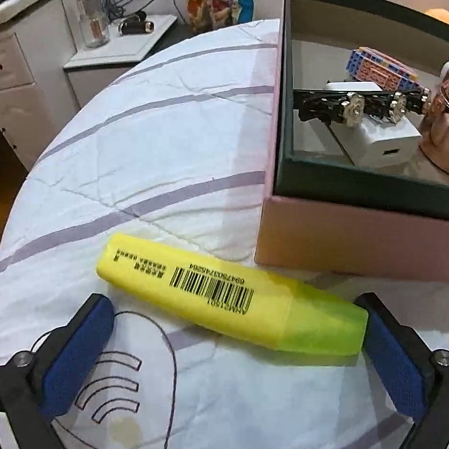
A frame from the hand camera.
(1) If the image were rotated 180 degrees, which side would the box at (336, 216) be on, right or left?
Solution: left
(2) Looking at a transparency of this image from the side where it reads correctly, is the box at (336, 216) to the left or right?
Solution: right
